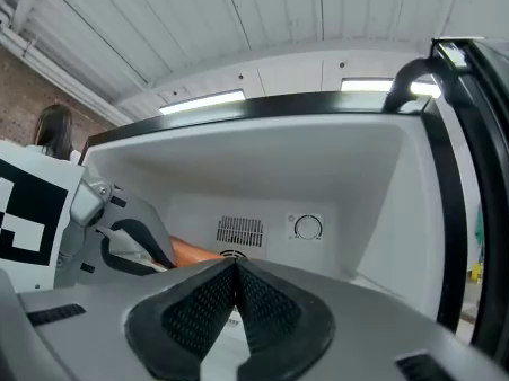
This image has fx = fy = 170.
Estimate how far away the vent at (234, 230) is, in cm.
32.9
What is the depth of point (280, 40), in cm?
138.4
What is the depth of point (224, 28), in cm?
134.5
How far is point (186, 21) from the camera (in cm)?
128.5
